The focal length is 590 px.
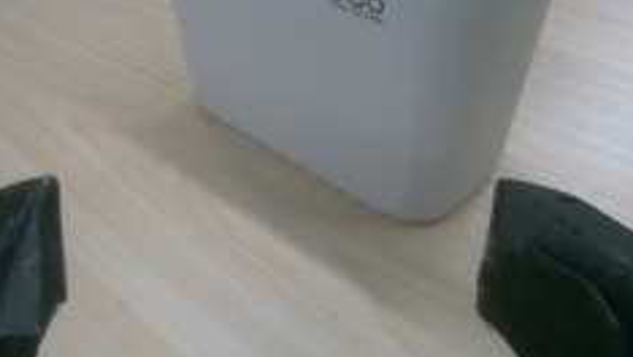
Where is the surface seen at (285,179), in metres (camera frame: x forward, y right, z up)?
(0.262, -0.015, -0.001)

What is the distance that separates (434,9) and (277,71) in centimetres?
7.7

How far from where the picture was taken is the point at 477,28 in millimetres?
175

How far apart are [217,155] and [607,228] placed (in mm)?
206

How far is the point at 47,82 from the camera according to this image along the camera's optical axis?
1.030ft

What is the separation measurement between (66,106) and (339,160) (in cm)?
15.7

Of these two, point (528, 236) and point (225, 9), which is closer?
point (528, 236)

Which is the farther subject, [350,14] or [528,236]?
[350,14]

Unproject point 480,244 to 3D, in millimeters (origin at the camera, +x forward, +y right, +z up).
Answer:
(238, 61, -25)

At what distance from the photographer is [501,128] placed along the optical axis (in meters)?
0.24

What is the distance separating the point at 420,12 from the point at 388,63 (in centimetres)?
2.2

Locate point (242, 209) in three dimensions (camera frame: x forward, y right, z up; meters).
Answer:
(0.249, -0.032, -0.013)

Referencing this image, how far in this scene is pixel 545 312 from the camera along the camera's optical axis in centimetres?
8.8

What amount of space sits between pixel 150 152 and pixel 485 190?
0.15 meters

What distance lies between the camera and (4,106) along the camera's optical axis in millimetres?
299

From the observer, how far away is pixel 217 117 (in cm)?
28.6

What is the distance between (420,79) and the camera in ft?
0.62

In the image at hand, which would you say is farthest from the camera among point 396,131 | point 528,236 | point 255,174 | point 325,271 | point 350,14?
point 255,174

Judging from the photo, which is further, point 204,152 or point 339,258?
point 204,152

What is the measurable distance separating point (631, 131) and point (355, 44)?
15.5 cm

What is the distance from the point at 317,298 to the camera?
220mm

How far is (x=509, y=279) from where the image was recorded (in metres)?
0.10

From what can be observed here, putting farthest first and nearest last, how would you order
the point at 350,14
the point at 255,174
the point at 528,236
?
the point at 255,174 > the point at 350,14 > the point at 528,236
